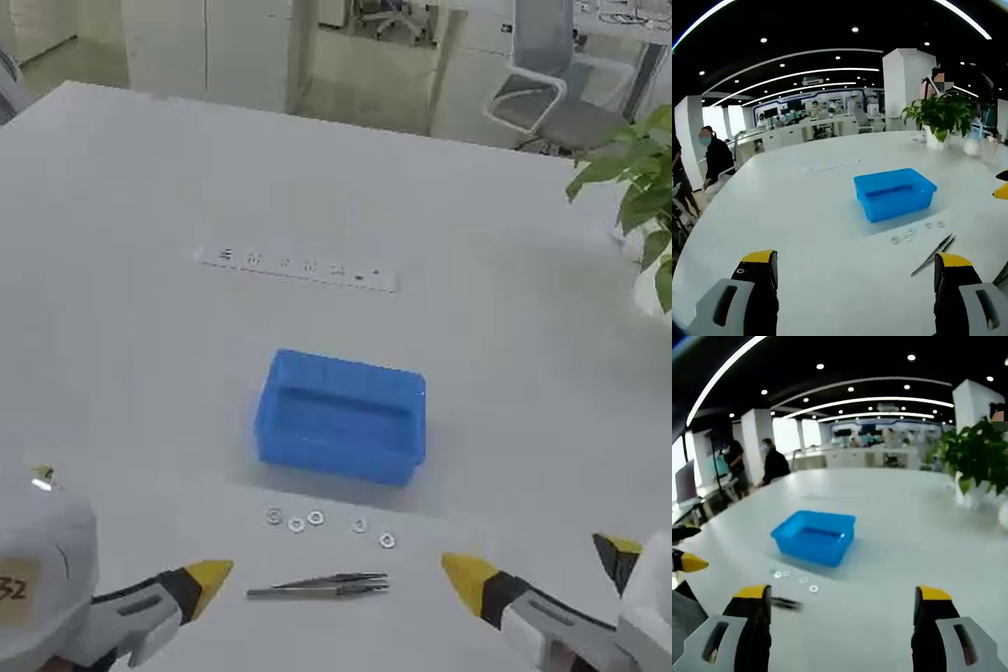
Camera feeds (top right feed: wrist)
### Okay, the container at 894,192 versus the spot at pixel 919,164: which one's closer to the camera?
container at 894,192

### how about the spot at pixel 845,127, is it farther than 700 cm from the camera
no

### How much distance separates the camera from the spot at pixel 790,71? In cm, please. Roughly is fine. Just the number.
369

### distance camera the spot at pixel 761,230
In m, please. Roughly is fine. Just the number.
0.30

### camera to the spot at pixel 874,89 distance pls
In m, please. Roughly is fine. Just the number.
5.01

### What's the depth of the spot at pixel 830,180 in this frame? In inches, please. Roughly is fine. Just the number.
19

